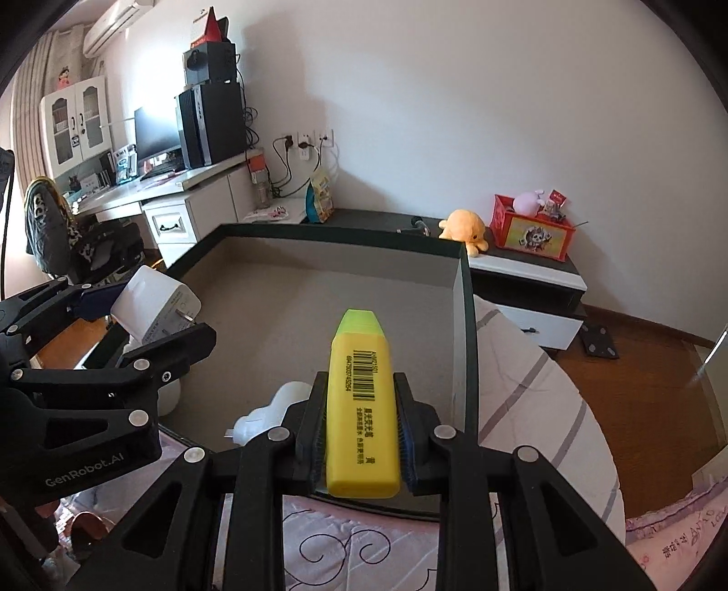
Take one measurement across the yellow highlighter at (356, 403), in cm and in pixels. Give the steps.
Physical size ≈ 2.4 cm
Edges: (326, 403), (396, 403)
Size in the image = 396 - 326 = 70 px
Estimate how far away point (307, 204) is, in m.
1.10
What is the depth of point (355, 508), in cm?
9.7
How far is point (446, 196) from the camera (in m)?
1.12
